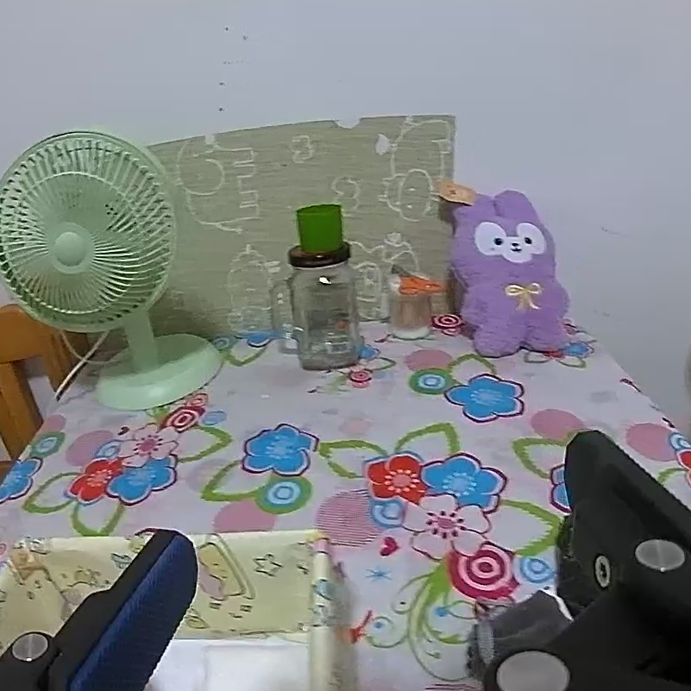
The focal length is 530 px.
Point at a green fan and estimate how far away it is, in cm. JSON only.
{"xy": [84, 223], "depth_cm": 41.2}
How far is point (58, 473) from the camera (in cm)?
45.8
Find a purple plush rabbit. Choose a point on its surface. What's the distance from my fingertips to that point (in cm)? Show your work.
Where the fingertips would meet: at (411, 523), depth: about 13.1 cm
Purple plush rabbit: at (515, 304), depth: about 61.5 cm
Forward = object depth - fingertip depth = 61.5 - 13.1 = 48.4 cm
Right of the fingertips: about 12.2 cm
Down from the fingertips: about -12.9 cm
Distance = sqrt(forward^2 + right^2 + down^2) = sqrt(48.4^2 + 12.2^2 + (-12.9)^2) = 51.6 cm
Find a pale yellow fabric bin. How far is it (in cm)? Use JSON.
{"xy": [260, 581], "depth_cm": 26.7}
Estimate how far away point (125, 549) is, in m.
0.251
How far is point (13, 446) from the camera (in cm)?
72.2
